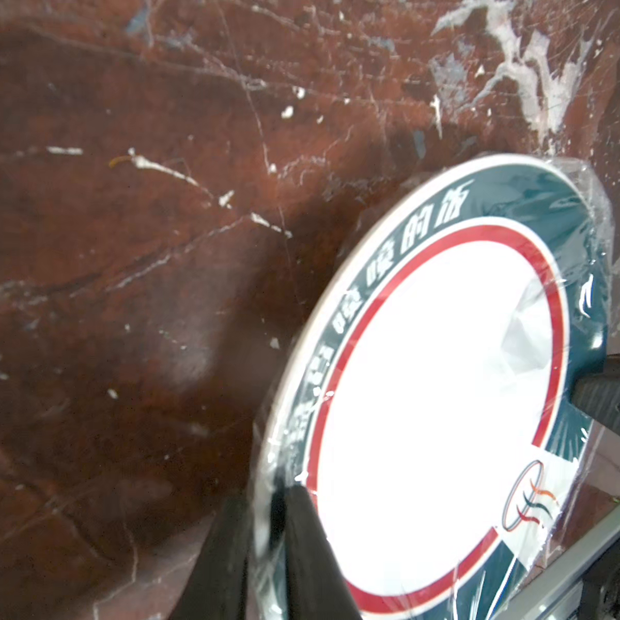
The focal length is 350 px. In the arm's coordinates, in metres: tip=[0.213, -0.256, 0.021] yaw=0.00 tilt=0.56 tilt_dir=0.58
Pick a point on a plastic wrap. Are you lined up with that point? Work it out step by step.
Plastic wrap: pixel (424, 424)
Spot straight below the gripper: (266, 504)
Error right in the picture: about 0.069 m
Error up in the picture: about 0.003 m
Picture right, in the arm's axes = (cos(yaw), sin(yaw)) = (cos(0.00), sin(0.00)) = (1.000, 0.000)
Picture up, in the arm's axes = (-sin(yaw), cos(yaw)) = (0.000, 1.000)
Move = error right * picture right + error up * picture up = 0.069 * (1.000, 0.000) + 0.003 * (0.000, 1.000) = (0.069, 0.003) m
Target = tip + move = (0.213, -0.256) + (0.069, 0.003) = (0.282, -0.253) m
Length of the move = sqrt(0.069^2 + 0.003^2) = 0.069 m
Lined up (within 0.02 m)? 0.069 >= 0.02, so no
